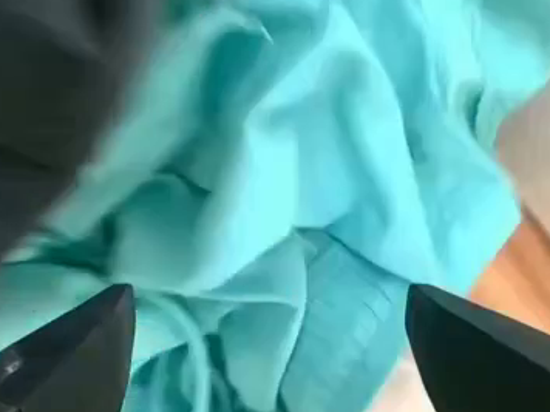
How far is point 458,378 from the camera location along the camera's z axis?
0.089m

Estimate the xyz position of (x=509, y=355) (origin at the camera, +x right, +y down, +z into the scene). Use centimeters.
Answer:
(3.4, 2.2, 7.6)

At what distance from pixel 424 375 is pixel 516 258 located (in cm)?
19.9

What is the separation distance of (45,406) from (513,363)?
2.60 inches

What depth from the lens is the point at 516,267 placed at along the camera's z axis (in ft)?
0.899

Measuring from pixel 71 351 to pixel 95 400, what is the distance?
1.3 cm

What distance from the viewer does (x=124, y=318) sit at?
0.306 ft

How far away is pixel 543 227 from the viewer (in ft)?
0.883

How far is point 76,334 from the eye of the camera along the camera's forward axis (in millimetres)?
77

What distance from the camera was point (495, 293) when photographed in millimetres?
267

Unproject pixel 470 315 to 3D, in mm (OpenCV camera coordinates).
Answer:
(34, 19, 90)

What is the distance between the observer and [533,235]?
0.275 m

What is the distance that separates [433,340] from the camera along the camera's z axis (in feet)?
0.318

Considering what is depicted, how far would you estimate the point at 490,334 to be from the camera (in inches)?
3.22

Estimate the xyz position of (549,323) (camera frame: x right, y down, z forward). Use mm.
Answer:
(142, 61, 271)
